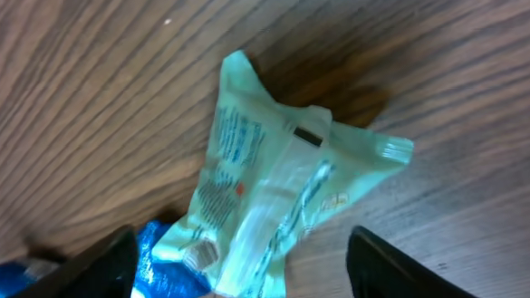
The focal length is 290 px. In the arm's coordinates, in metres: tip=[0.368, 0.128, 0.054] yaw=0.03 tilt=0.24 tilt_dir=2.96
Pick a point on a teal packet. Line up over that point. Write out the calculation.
Teal packet: pixel (294, 165)
Spot straight below the gripper: (252, 206)
Offset right in the picture ≈ 0.015 m
Offset up in the picture ≈ 0.018 m
Picture right, in the arm's axes = (cos(yaw), sin(yaw)) = (cos(0.03), sin(0.03)) = (1.000, 0.030)
Picture up, in the arm's axes = (-sin(yaw), cos(yaw)) = (-0.030, 1.000)
Move = offset right * picture right + offset up * picture up = 0.015 * (1.000, 0.030) + 0.018 * (-0.030, 1.000) = (0.014, 0.018) m
New position = tip + move = (0.368, 0.128) + (0.014, 0.018) = (0.382, 0.146) m
Length of the move = sqrt(0.014^2 + 0.018^2) = 0.023 m
Already lined up (within 0.02 m)? 0.023 >= 0.02, so no
